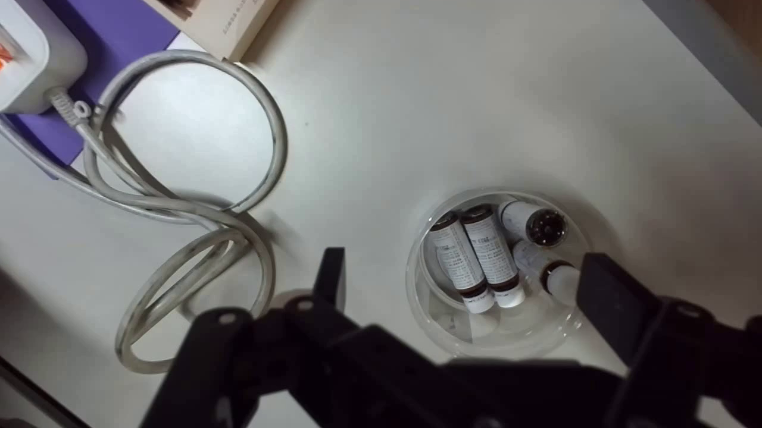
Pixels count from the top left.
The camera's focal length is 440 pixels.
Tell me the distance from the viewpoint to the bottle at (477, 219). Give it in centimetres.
32 centimetres or so.
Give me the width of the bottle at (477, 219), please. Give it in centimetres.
Somewhere near 2 centimetres.
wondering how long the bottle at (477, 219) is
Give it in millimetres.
Roughly 83 millimetres.
